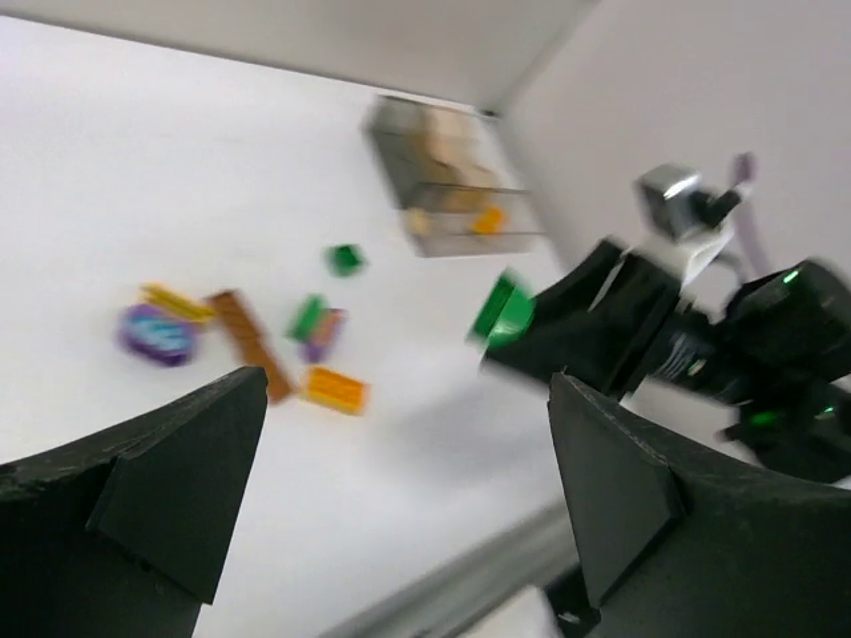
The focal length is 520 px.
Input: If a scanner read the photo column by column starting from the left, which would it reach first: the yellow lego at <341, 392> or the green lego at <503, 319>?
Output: The yellow lego.
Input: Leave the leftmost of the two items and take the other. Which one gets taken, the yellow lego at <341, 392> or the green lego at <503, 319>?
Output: The green lego.
